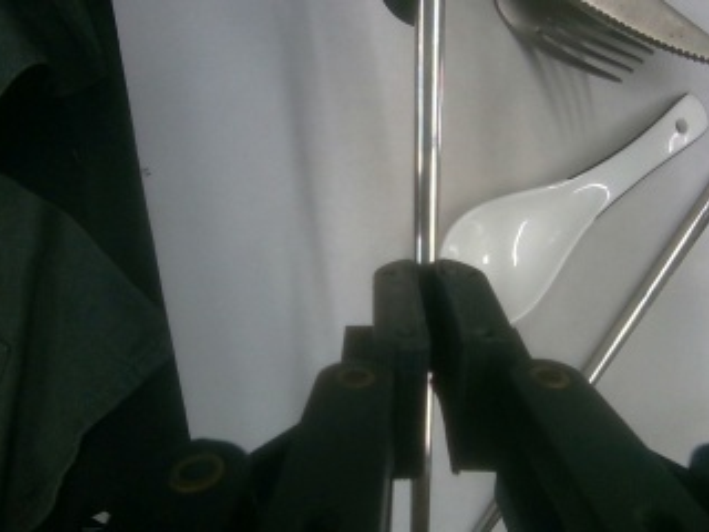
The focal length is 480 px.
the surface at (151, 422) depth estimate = 8.8 inches
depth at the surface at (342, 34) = 7.0 inches
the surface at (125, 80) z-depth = 6.9 inches
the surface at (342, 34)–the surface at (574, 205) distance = 4.2 inches
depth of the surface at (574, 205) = 6.9 inches
